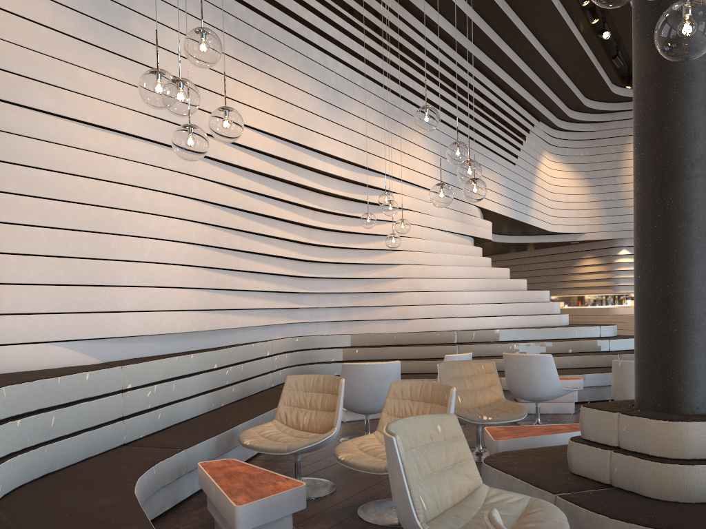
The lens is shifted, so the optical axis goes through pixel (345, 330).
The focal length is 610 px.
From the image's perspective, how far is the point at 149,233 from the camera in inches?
176

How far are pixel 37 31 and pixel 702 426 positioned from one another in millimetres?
4300

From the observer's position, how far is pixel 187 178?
483cm

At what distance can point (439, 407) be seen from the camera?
3.77m

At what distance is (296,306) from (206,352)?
2111 mm

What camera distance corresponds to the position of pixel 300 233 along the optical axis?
21.7 ft

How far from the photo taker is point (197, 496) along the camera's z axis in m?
4.11

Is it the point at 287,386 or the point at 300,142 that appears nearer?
the point at 287,386

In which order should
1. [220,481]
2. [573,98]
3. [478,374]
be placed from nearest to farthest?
[220,481]
[478,374]
[573,98]

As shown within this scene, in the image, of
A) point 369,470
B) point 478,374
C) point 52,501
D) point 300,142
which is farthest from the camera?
point 300,142

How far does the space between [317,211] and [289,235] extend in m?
0.59

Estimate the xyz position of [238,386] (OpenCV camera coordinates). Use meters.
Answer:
(-1.04, 0.54, 5.85)

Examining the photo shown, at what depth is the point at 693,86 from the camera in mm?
2801

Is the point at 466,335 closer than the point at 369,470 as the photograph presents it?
No

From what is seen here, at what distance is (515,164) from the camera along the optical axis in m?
11.8

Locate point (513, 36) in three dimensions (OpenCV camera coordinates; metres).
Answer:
(2.72, -4.77, 9.88)

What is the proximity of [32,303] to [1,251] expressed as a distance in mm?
351

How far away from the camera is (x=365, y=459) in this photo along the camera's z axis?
3534 millimetres

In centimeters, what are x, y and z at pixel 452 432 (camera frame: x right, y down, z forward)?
(48, 46, 274)

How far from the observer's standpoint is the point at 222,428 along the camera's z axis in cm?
456

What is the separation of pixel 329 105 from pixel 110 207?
120 inches

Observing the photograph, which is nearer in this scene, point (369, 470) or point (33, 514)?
point (33, 514)

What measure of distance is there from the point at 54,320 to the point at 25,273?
0.34m
